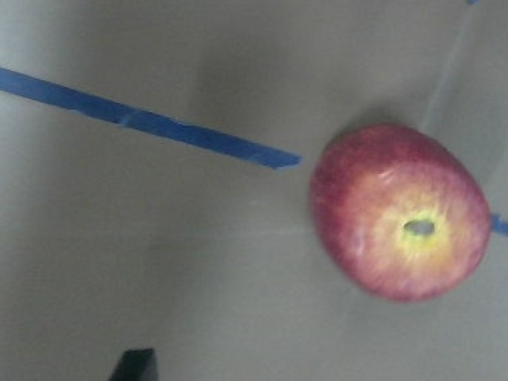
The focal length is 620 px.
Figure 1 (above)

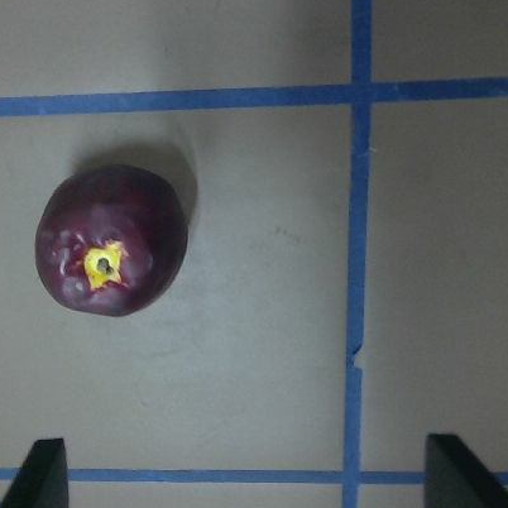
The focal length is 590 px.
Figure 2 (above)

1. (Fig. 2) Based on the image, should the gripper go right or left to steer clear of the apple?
right
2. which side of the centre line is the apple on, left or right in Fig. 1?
right
